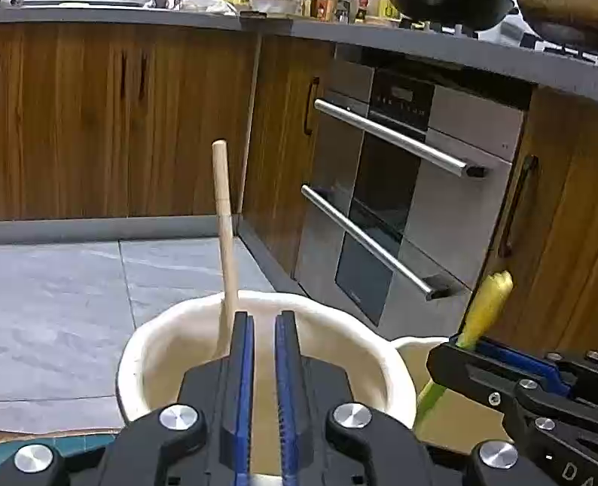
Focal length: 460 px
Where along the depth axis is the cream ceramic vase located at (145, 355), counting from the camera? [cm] 12.7cm
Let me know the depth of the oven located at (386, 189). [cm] 88.9cm
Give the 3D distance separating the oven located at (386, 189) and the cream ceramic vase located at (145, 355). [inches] 31.6in
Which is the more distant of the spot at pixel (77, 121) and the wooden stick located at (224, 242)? the spot at pixel (77, 121)
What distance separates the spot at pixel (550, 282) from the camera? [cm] 56.2cm
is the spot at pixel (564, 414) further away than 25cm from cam no
